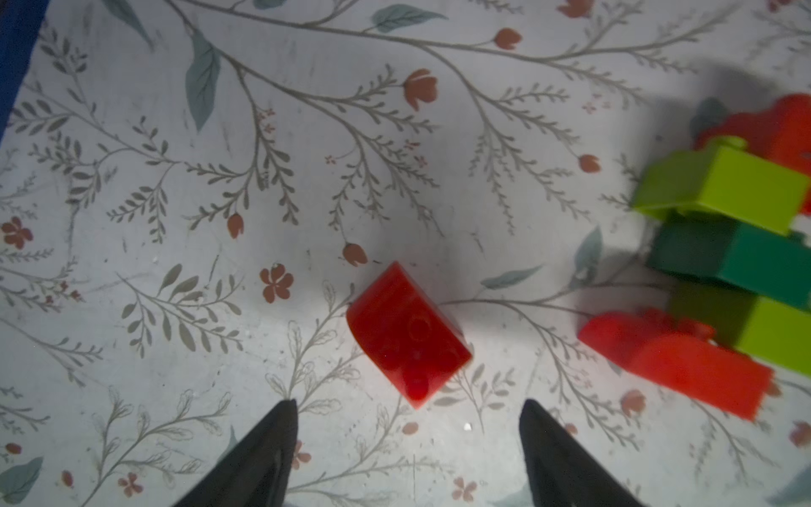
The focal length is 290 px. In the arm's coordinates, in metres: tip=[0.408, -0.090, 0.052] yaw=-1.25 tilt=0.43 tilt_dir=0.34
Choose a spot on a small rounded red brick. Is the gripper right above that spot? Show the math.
Small rounded red brick: at (406, 335)
Where the gripper would land: (404, 384)
Offset right in the image ≈ 0.001 m
Offset up in the image ≈ 0.019 m
Image right, in the arm's axes = (cos(yaw), sin(yaw)) = (cos(-1.25), sin(-1.25)) = (0.315, -0.949)
Image up, in the arm's axes = (-sin(yaw), cos(yaw)) = (0.949, 0.315)
Move = offset right × image right + offset up × image up = 0.001 × (0.315, -0.949) + 0.019 × (0.949, 0.315) = (0.018, 0.005) m
New position = tip + move = (0.408, -0.090) + (0.018, 0.005) = (0.426, -0.085) m
Length of the move = √(0.018² + 0.005²) = 0.019 m
Lined up (within 0.02 m)? 0.019 < 0.02, so yes
